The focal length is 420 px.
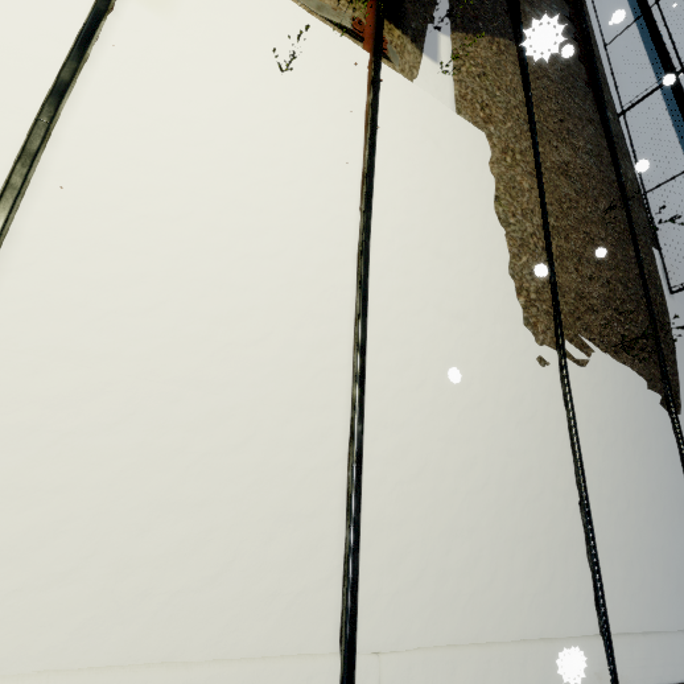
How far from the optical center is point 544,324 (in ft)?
14.1

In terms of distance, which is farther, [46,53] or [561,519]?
[561,519]

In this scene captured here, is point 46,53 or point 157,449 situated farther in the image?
point 46,53

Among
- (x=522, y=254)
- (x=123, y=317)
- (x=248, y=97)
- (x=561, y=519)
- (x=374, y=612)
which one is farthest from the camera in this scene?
(x=522, y=254)

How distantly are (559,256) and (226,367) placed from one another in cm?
411

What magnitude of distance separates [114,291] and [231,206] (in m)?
0.98

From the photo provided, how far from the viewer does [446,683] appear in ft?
8.27

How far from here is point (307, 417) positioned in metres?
2.65

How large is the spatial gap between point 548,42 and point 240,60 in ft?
9.97

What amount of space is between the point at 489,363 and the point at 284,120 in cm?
263

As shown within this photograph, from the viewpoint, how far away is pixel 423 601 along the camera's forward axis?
2658mm

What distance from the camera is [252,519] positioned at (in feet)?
7.51

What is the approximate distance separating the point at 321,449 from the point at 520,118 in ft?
16.9

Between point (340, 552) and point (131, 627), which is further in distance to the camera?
point (340, 552)

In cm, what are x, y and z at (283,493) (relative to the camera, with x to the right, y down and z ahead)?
(-33, 86, 242)

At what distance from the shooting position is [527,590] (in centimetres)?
310

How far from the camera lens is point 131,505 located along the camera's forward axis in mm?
2032

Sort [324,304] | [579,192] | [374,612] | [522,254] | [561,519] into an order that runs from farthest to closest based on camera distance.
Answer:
1. [579,192]
2. [522,254]
3. [561,519]
4. [324,304]
5. [374,612]

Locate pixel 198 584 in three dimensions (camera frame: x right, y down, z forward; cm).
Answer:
(-69, 117, 207)

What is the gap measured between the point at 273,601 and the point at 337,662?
48cm

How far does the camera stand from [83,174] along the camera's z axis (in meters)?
2.40

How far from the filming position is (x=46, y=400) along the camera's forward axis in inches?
78.2

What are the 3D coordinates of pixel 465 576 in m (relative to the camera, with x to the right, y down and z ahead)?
(0.83, 1.58, 2.86)
